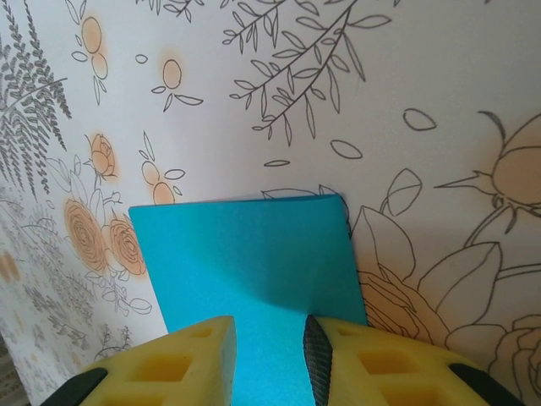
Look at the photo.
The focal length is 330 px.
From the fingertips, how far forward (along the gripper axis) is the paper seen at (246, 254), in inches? 0.5 in.
